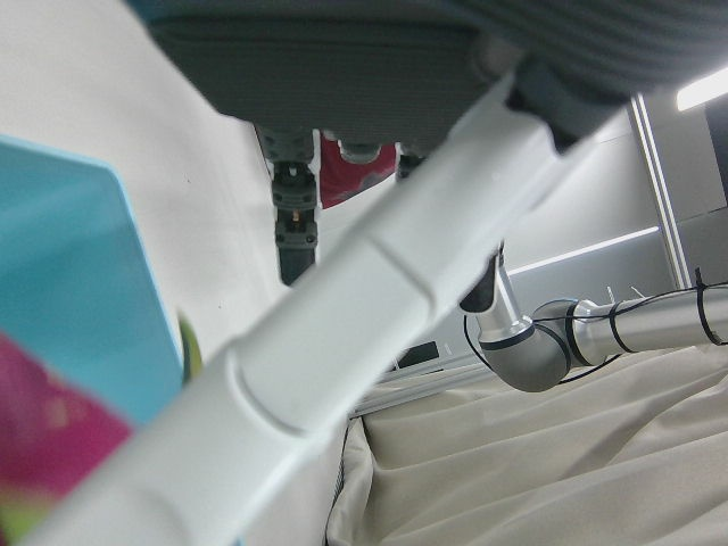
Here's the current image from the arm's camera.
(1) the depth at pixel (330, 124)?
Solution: 3.8 in.
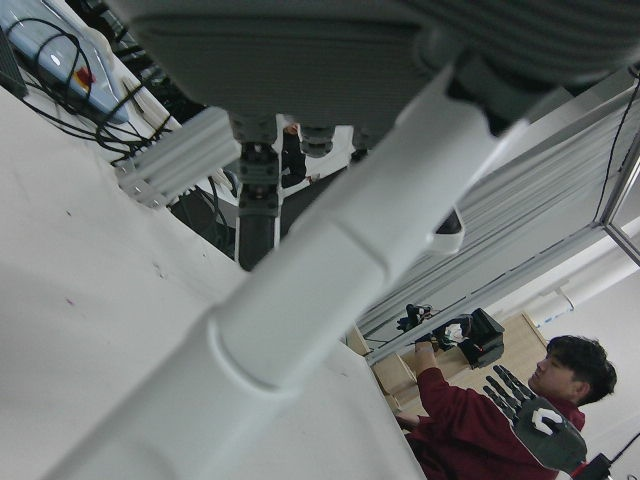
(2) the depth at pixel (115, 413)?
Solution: 2.5 in.
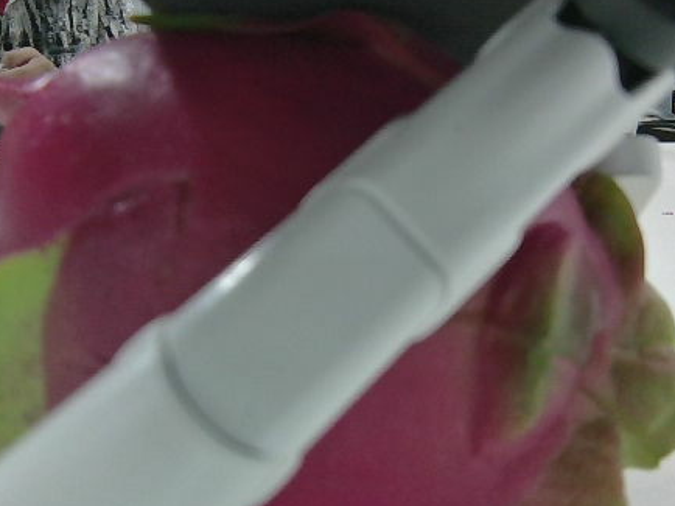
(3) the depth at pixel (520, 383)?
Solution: 3.9 in.
